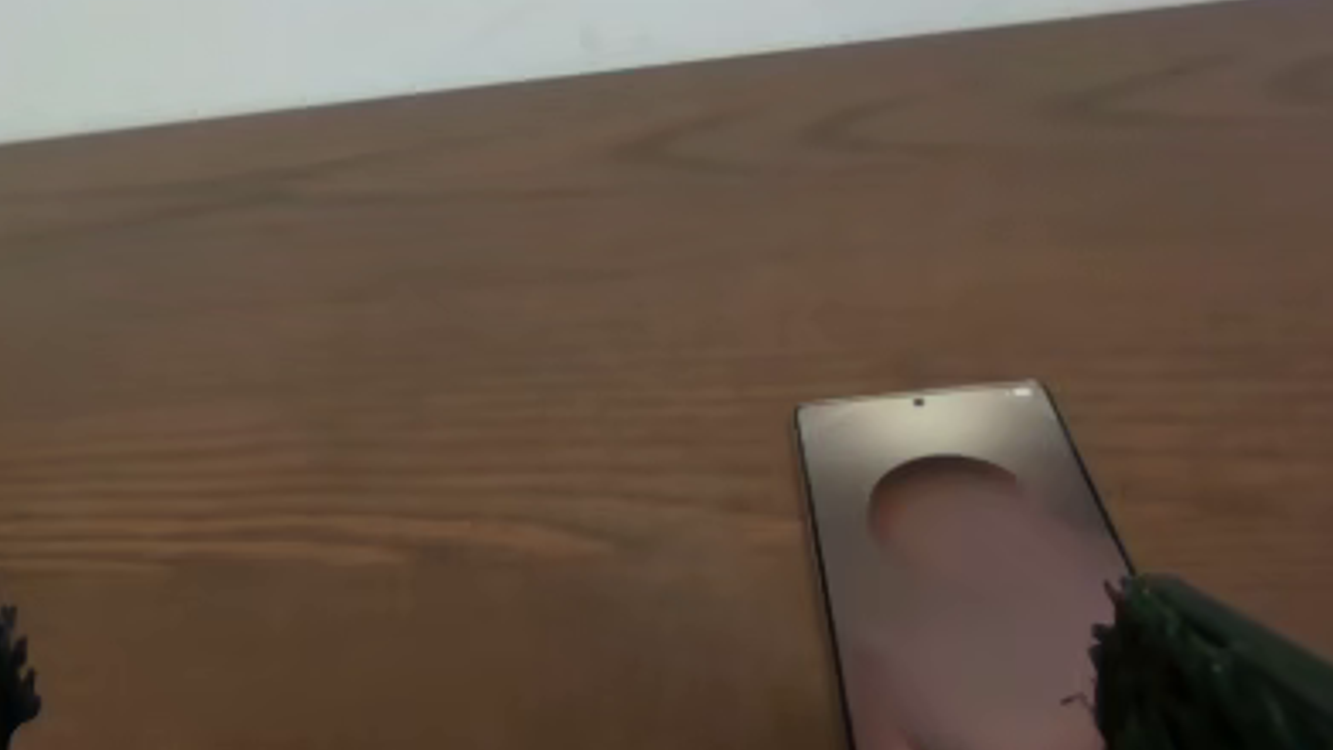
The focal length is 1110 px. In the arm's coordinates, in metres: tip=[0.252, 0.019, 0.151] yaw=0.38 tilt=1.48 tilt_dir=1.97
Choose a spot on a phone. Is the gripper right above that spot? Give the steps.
Phone: at (959, 577)
Going straight down, the gripper lands: below the image
Gap right in the image: about 0.089 m
Gap up in the image: about 0.140 m
Image right, in the arm's axes = (cos(yaw), sin(yaw)) = (cos(0.38), sin(0.38)) = (0.929, 0.371)
Image up, in the arm's axes = (-sin(yaw), cos(yaw)) = (-0.371, 0.929)
Move = gap right * image right + gap up * image up = 0.089 * (0.929, 0.371) + 0.140 * (-0.371, 0.929) = (0.031, 0.163) m
Goal = tip + move = (0.252, 0.019) + (0.031, 0.163) = (0.283, 0.182) m
Distance to move = sqrt(0.031^2 + 0.163^2) = 0.166 m
Lined up (within 0.02 m)? 0.166 >= 0.02, so no
